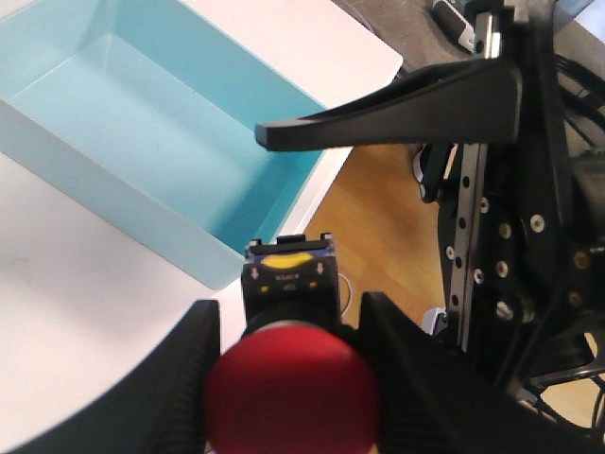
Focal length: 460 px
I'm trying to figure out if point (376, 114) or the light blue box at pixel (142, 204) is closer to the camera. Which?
Point (376, 114)
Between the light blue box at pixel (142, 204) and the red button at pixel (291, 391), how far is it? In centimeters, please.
Approximately 35.6 centimeters
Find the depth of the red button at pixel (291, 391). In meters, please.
Approximately 0.095 meters
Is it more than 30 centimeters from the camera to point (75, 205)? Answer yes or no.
Yes
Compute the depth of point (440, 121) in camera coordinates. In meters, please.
Approximately 0.140 meters
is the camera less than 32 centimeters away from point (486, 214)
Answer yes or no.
Yes
